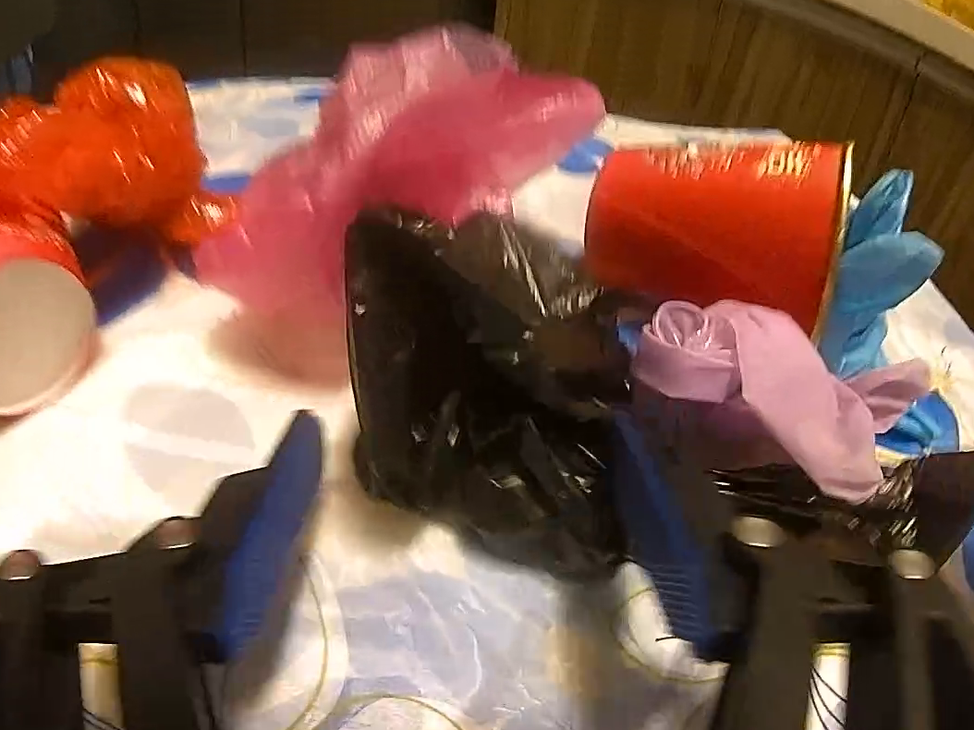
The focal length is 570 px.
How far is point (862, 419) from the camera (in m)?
0.098
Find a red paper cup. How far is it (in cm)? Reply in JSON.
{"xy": [700, 225], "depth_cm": 15.6}
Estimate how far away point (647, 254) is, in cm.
17.0
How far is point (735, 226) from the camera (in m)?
0.150
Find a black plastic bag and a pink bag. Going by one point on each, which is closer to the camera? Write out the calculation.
Black plastic bag: at (490, 368), depth ≈ 10.8 cm
Pink bag: at (432, 121), depth ≈ 13.8 cm
Depths: 10.8 < 13.8
Closer to the camera: black plastic bag
